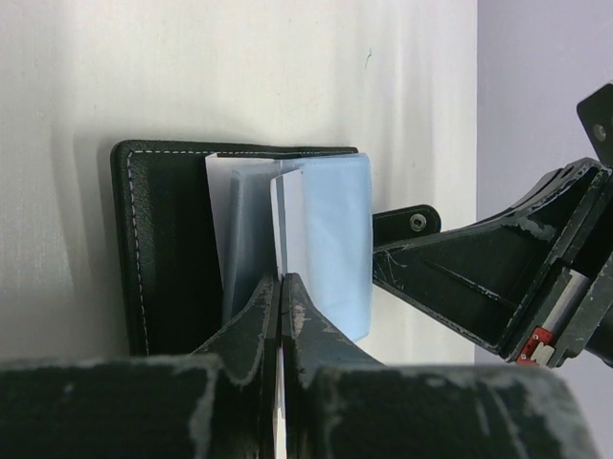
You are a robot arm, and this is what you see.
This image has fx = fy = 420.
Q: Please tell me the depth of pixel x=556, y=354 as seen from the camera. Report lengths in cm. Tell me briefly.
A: Pixel x=556, y=354 appears at a camera distance of 18.0cm.
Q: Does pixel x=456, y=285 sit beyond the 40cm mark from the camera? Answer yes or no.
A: No.
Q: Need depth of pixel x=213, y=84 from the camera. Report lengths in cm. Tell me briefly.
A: The camera sees pixel x=213, y=84 at a depth of 14.4cm.
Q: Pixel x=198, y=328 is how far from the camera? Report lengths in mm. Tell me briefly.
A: From the lens, pixel x=198, y=328 is about 140mm away.
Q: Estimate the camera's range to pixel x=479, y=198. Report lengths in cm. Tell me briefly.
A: The estimated depth of pixel x=479, y=198 from the camera is 64.2cm.
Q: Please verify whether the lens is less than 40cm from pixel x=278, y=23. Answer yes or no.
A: Yes.
